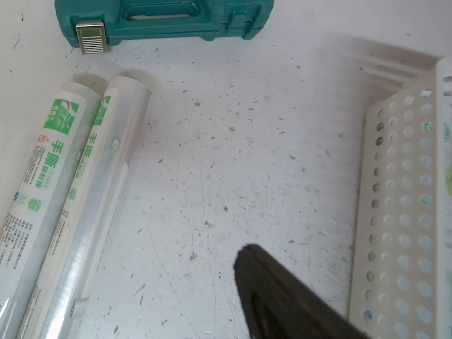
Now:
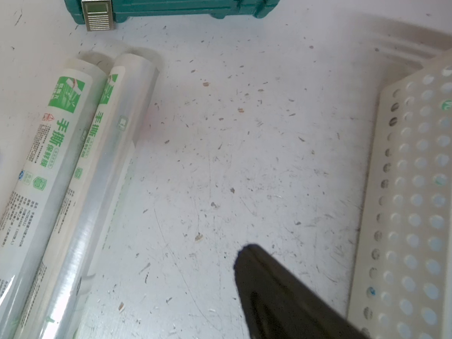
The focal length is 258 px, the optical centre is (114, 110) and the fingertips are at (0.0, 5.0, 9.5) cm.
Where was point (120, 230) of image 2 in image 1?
[115, 250]
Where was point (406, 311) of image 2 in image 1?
[402, 335]
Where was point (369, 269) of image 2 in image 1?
[365, 291]
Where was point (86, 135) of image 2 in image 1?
[80, 155]
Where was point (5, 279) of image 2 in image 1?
out of view
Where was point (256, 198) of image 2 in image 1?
[249, 217]
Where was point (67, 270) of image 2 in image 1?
[61, 293]
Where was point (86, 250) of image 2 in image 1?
[81, 272]
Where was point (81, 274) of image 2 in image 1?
[75, 296]
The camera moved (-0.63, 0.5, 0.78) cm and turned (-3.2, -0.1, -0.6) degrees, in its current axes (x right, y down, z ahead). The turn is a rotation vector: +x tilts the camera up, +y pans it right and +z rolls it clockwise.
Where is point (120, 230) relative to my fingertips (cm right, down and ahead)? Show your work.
Match in image 1: (115, 250)
Lens distortion: small
With the camera's turn undone = (115, 250) rotated by (3.2, 0.1, 0.6) degrees = (114, 232)
Shift in x = 114 - 120 = -6 px, too small to triangulate
Depth ≈ 25.6 cm
Right of the camera ≈ 0.7 cm
Down from the camera ≈ 11.1 cm
From the fingertips = (right, down, depth) - fingertips = (0.7, 11.1, 25.6) - (0.0, 5.0, 9.5) = (0.7, 6.1, 16.1) cm
Between the fingers? no
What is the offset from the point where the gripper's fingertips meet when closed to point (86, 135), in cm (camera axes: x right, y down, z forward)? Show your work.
Match in image 1: (80, 155)
Lens distortion: small
With the camera's turn undone = (80, 155) rotated by (3.2, 0.1, 0.6) degrees = (80, 140)
Shift in x = 80 - 86 = -6 px, too small to triangulate
Depth ≈ 24.3 cm
Right of the camera ≈ -2.6 cm
Down from the camera ≈ 2.2 cm
From the fingertips = (right, down, depth) - fingertips = (-2.6, 2.2, 24.3) - (0.0, 5.0, 9.5) = (-2.6, -2.8, 14.8) cm
Between the fingers? no
